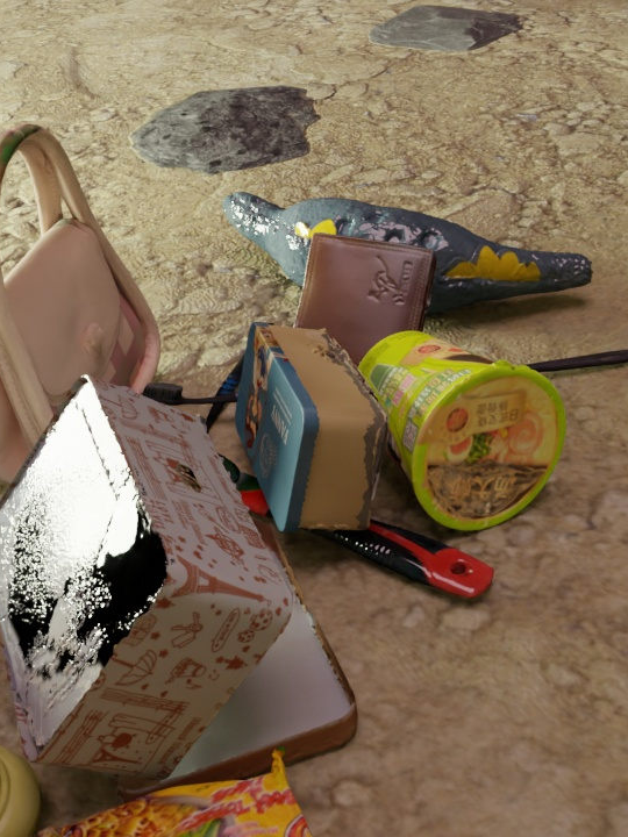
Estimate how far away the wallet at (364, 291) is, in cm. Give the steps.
Edges: (301, 292), (425, 315)
Real size ≈ 9.8 cm
Size in the image = √((425 − 301)² + (315 − 292)²) = 126 px
Focal length ≈ 1070 px
Distance from the camera = focal length × real size / size in the image = 1070 × 9.8 / 126 = 83.2 cm
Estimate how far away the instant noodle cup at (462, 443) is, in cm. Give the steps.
Edges: (387, 428), (566, 428)
Real size ≈ 11.9 cm
Size in the image = 566 − 387 = 179 px
Distance from the camera = focal length × real size / size in the image = 1070 × 11.9 / 179 = 71.1 cm
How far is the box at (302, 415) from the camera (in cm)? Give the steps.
Edges: (308, 328), (308, 529)
Real size ≈ 13.1 cm
Size in the image = 529 − 328 = 201 px
Distance from the camera = focal length × real size / size in the image = 1070 × 13.1 / 201 = 69.7 cm
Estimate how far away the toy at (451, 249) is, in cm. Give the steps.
Edges: (222, 205), (590, 282)
Real size ≈ 32.6 cm
Size in the image = √((590 − 222)² + (282 − 205)²) = 376 px
Distance from the camera = focal length × real size / size in the image = 1070 × 32.6 / 376 = 92.8 cm
